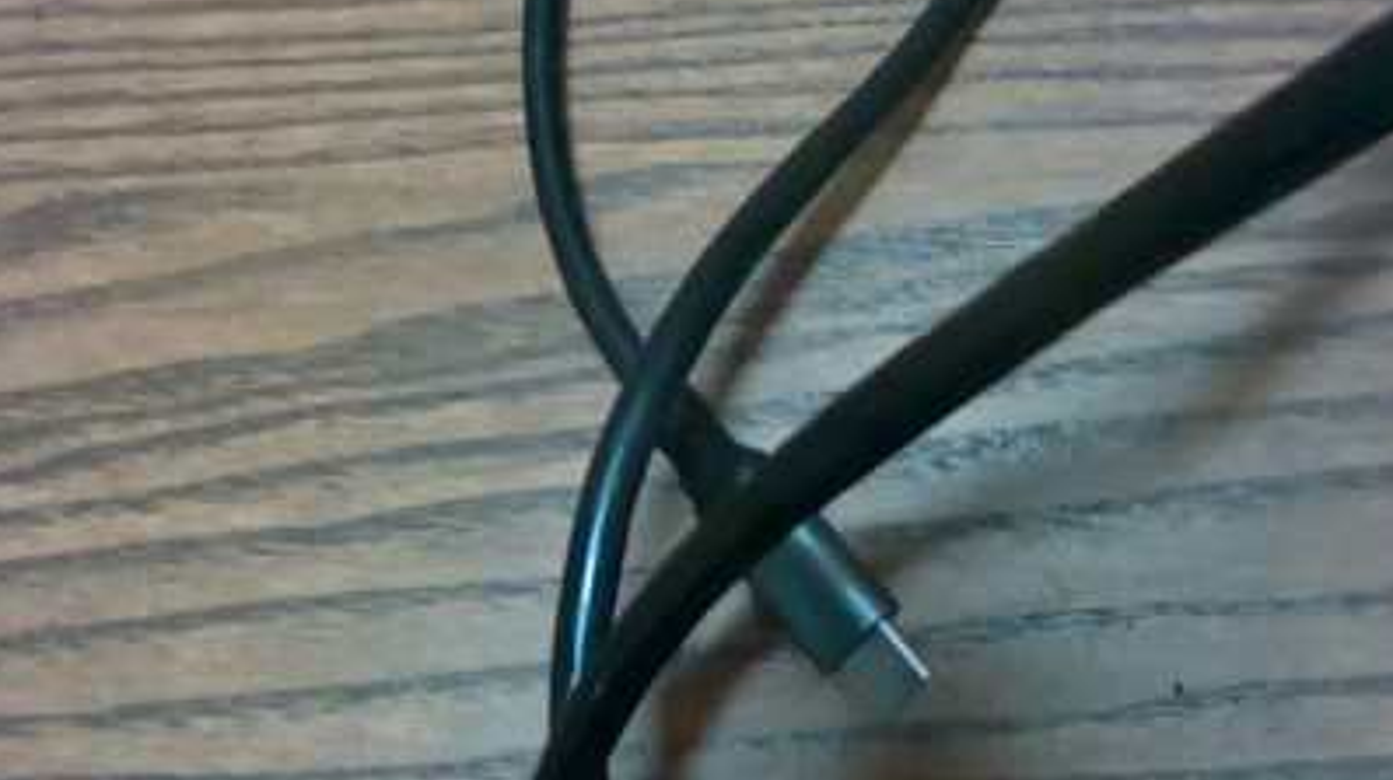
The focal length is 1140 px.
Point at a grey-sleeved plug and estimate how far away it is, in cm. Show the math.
Pixel: (827, 599)
Edges: (809, 652), (885, 590)
Size in pixels = √((885 - 809)² + (652 - 590)²) = 98 px
True size ≈ 1.0 cm
Distance = focal length · true size / size in pixels = 1140 · 1.0 / 98 = 11.6 cm
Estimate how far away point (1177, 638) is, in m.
0.12
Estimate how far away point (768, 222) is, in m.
0.13
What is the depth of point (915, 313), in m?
0.13
